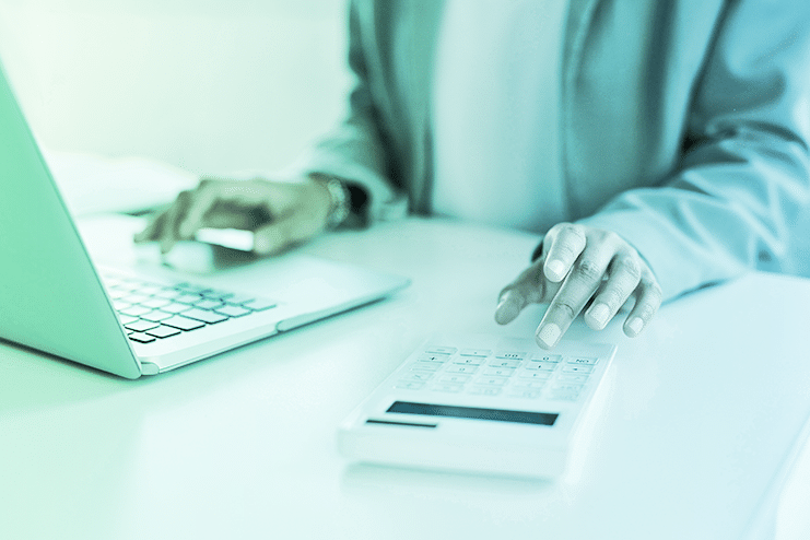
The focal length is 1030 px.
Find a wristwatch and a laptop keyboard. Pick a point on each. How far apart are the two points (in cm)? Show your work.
Wristwatch: at (336, 199), depth ≈ 98.6 cm
Laptop keyboard: at (174, 307), depth ≈ 66.5 cm
Difference across the image ≈ 12.4 cm
Depth difference = 98.6 − 66.5 = 32.1 cm
Straight-line distance = √(difference across the image² + depth difference²) = √(12.4² + 32.1²) = 34.4 cm
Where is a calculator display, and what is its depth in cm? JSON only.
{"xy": [473, 412], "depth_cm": 51.3}
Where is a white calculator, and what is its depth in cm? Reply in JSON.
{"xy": [480, 406], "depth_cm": 51.6}
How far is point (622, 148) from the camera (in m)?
0.941
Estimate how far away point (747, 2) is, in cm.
81.3
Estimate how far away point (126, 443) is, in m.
0.531
